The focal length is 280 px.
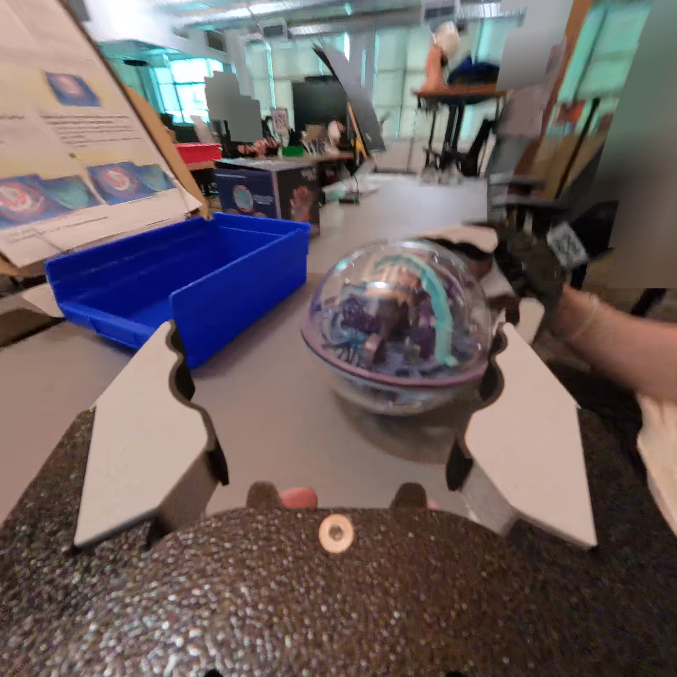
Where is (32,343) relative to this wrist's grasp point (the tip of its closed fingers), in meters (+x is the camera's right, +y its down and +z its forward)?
(-0.406, 0.021, 0.225)

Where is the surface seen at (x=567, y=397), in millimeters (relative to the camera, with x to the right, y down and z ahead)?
(68, 17, 84)

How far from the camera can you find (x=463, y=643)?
0.128 feet

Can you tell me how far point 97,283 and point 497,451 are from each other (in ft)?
1.632

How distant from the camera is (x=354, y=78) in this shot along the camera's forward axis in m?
1.274

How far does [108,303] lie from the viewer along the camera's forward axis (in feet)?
1.323

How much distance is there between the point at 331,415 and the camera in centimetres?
27.9

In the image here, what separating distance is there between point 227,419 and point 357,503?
0.477 ft

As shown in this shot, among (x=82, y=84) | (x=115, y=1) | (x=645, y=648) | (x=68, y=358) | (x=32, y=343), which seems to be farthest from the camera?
(x=115, y=1)

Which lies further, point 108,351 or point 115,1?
point 115,1

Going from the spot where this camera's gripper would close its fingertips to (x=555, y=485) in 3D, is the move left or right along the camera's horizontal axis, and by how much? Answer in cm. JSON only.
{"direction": "right", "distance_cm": 4.7}

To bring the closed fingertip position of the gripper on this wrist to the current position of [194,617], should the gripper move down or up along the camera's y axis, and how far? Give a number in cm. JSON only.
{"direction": "down", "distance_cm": 5.5}

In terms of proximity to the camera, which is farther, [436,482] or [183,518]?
[436,482]

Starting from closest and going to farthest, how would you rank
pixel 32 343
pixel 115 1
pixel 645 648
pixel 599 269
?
1. pixel 645 648
2. pixel 32 343
3. pixel 599 269
4. pixel 115 1

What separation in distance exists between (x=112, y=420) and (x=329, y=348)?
0.454ft

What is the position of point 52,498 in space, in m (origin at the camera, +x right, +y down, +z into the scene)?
(-0.059, 0.033, 0.058)

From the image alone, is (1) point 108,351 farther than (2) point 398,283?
Yes

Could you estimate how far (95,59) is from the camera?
17.20 inches

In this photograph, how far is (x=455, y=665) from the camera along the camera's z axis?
3.7 centimetres

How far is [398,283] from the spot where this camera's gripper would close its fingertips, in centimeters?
6.2

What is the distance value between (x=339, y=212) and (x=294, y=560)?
1062mm

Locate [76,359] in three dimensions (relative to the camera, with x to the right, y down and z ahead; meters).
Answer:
(-0.324, 0.026, 0.351)

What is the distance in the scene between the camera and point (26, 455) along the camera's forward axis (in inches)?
9.76

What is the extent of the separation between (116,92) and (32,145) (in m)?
0.176

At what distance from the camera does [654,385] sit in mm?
316

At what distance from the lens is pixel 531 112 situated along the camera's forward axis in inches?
92.82

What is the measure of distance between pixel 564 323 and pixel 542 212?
823 mm
